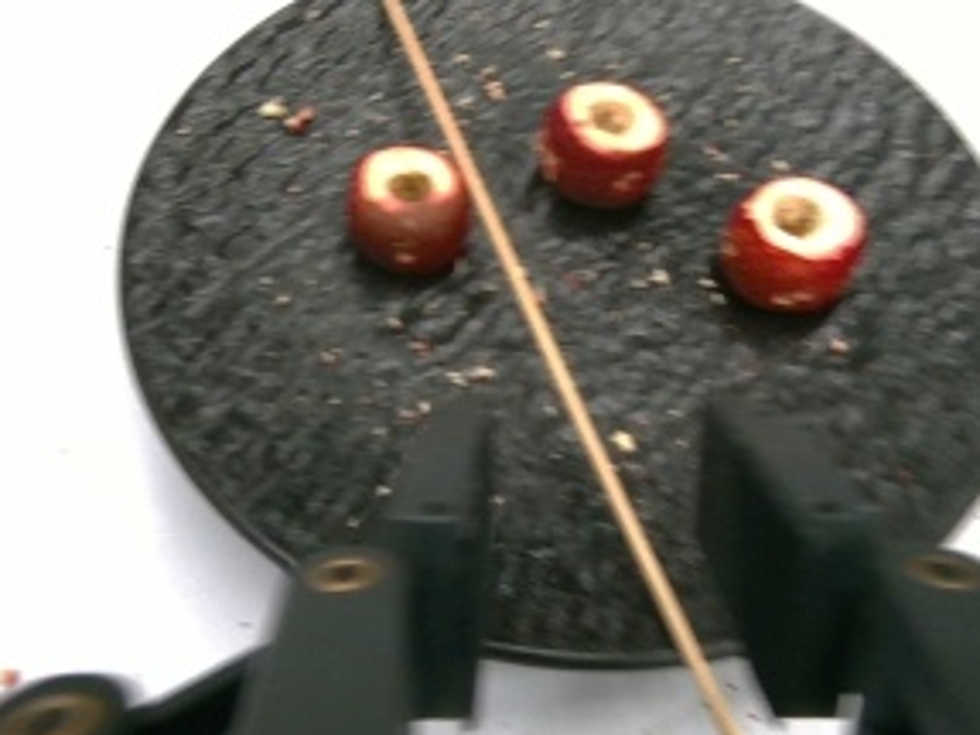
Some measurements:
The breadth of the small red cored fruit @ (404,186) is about 3 centimetres.
